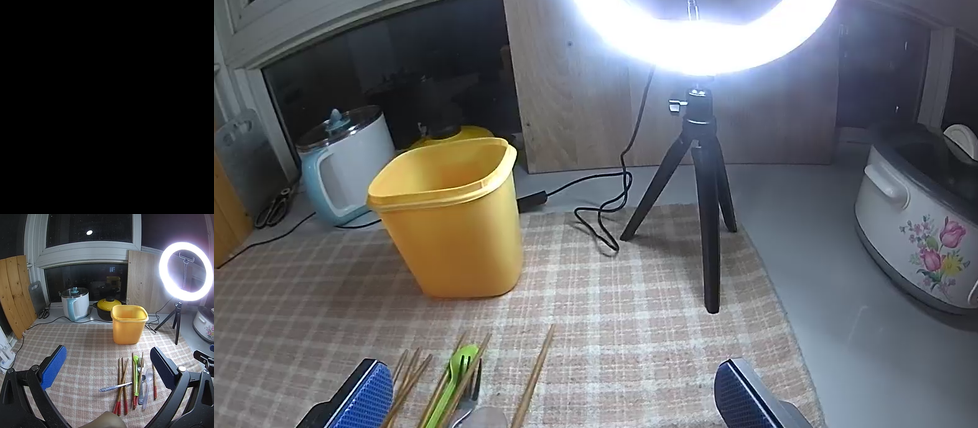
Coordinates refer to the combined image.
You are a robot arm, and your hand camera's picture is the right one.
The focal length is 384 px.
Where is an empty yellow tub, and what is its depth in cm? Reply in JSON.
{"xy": [456, 217], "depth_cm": 32.9}
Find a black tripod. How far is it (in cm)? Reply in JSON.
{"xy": [705, 187], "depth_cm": 32.3}
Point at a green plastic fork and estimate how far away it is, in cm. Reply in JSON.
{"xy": [431, 422], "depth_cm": 28.8}
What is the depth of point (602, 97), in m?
0.54
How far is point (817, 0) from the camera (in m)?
0.17
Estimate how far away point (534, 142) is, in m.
0.59
